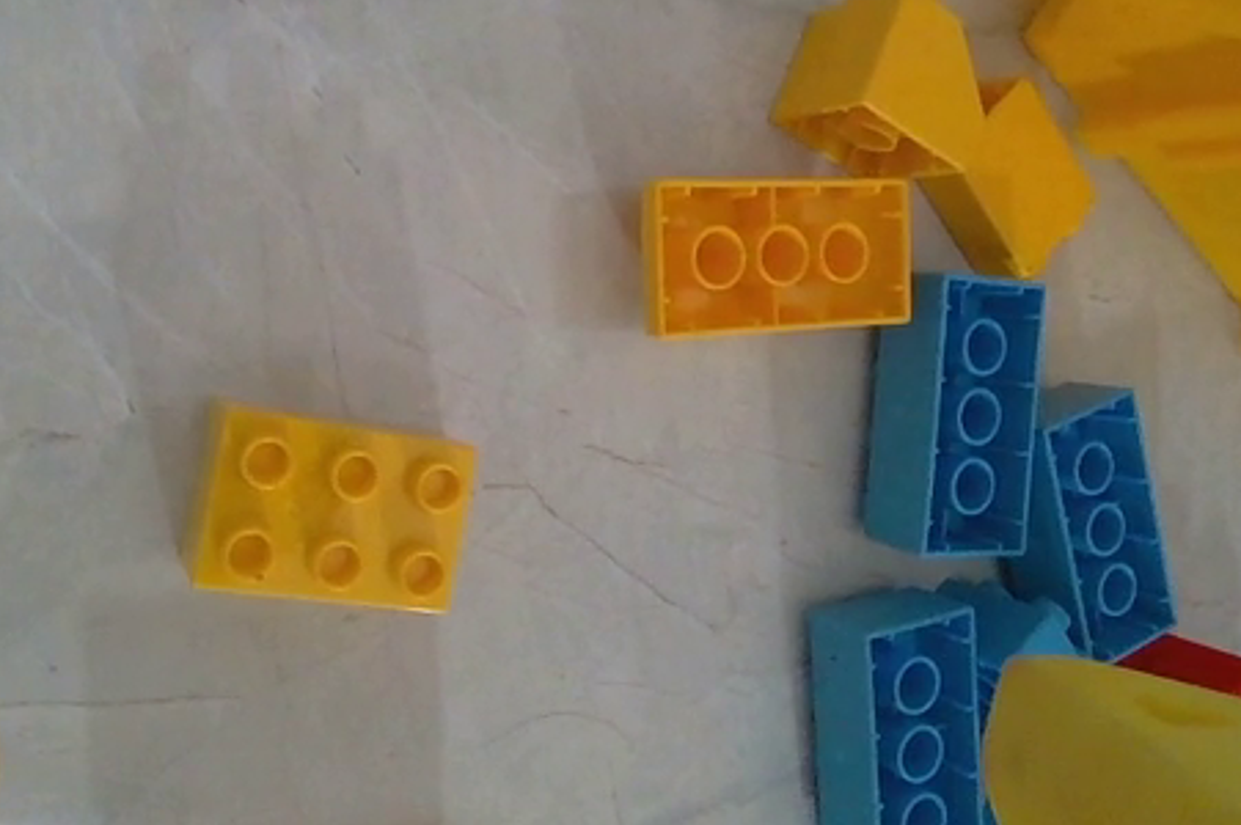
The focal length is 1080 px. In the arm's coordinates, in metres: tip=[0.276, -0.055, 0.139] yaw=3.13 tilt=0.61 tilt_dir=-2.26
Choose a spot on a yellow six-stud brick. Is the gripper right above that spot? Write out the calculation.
Yellow six-stud brick: at (331, 507)
Going straight down, the gripper lands at: (246, 518)
Offset right in the image ≈ 0.016 m
Offset up in the image ≈ 0.001 m
Image right, in the arm's axes = (cos(yaw), sin(yaw)) = (cos(3.13), sin(3.13)) = (-1.000, 0.012)
Image up, in the arm's axes = (-sin(yaw), cos(yaw)) = (-0.012, -1.000)
Move = offset right × image right + offset up × image up = 0.016 × (-1.000, 0.012) + 0.001 × (-0.012, -1.000) = (-0.016, -0.001) m
New position = tip + move = (0.276, -0.055) + (-0.016, -0.001) = (0.260, -0.056) m
Distance to move = √((-0.016)² + (-0.001)²) = 0.016 m
Lined up (within 0.02 m)? 0.016 < 0.02, so yes
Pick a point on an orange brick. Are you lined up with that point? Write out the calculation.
Orange brick: at (774, 254)
Going straight down, the gripper lands at: (246, 518)
Offset right in the image ≈ 0.111 m
Offset up in the image ≈ 0.047 m
Image right, in the arm's axes = (cos(yaw), sin(yaw)) = (cos(3.13), sin(3.13)) = (-1.000, 0.012)
Image up, in the arm's axes = (-sin(yaw), cos(yaw)) = (-0.012, -1.000)
Move = offset right × image right + offset up × image up = 0.111 × (-1.000, 0.012) + 0.047 × (-0.012, -1.000) = (-0.112, -0.046) m
New position = tip + move = (0.276, -0.055) + (-0.112, -0.046) = (0.164, -0.101) m
Distance to move = √((-0.112)² + (-0.046)²) = 0.121 m
Lined up (within 0.02 m)? 0.121 ≥ 0.02, so no
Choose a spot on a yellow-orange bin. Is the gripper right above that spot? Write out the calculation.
Yellow-orange bin: at (1239, 1)
Going straight down, the gripper lands at: (246, 518)
Offset right in the image ≈ 0.200 m
Offset up in the image ≈ 0.099 m
Image right, in the arm's axes = (cos(yaw), sin(yaw)) = (cos(3.13), sin(3.13)) = (-1.000, 0.012)
Image up, in the arm's axes = (-sin(yaw), cos(yaw)) = (-0.012, -1.000)
Move = offset right × image right + offset up × image up = 0.200 × (-1.000, 0.012) + 0.099 × (-0.012, -1.000) = (-0.201, -0.097) m
New position = tip + move = (0.276, -0.055) + (-0.201, -0.097) = (0.075, -0.152) m
Distance to move = √((-0.201)² + (-0.097)²) = 0.223 m
Lined up (within 0.02 m)? 0.223 ≥ 0.02, so no
